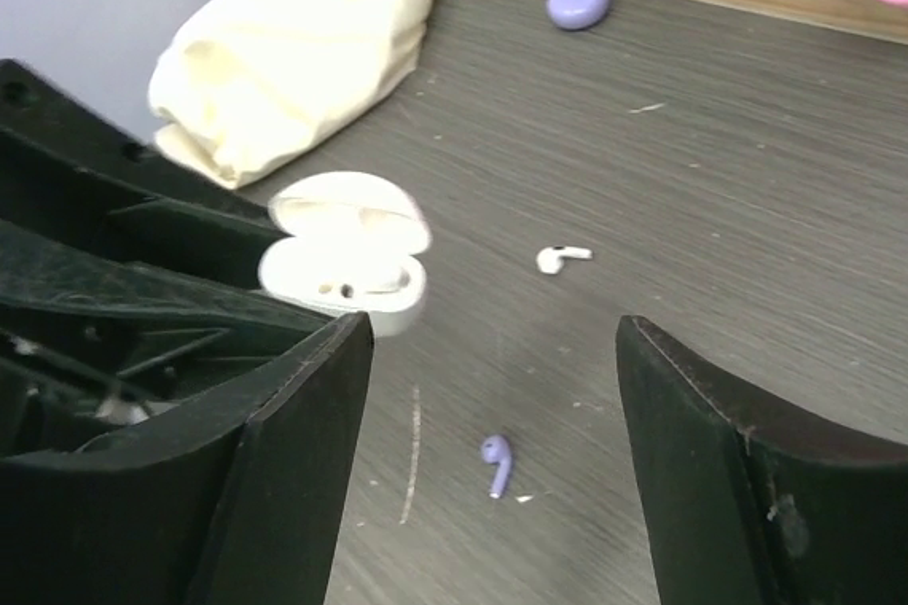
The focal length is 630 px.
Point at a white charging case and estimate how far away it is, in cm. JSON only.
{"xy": [356, 226], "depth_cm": 18.4}
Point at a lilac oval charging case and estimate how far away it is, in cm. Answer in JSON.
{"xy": [579, 0], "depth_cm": 48.4}
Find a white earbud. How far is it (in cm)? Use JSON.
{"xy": [550, 258], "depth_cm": 39.2}
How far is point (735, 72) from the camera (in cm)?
42.9
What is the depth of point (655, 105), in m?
0.436
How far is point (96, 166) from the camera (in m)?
0.183
